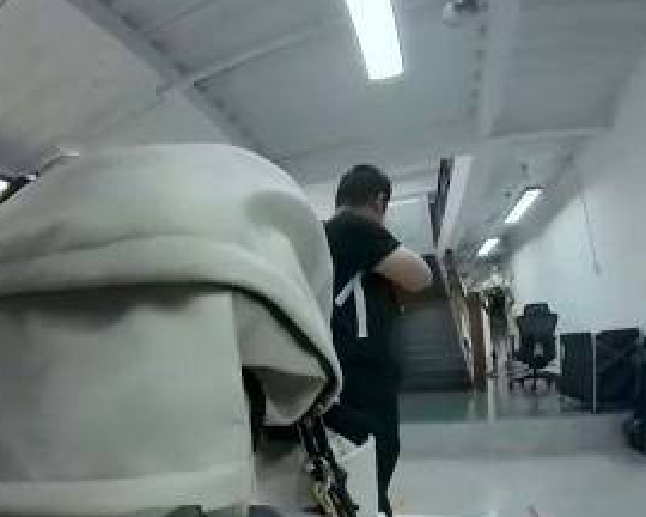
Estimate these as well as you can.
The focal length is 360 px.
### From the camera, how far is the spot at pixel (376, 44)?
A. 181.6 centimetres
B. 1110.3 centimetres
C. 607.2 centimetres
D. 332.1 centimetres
A

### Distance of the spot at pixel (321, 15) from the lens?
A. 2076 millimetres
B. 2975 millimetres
A

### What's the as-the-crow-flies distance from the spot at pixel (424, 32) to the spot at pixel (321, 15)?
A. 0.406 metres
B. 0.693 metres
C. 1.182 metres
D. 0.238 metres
B

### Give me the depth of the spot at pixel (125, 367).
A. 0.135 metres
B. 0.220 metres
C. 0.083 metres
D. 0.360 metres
A

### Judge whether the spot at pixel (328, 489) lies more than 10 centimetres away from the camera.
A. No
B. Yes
B

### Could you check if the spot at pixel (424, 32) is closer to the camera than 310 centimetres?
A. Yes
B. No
A

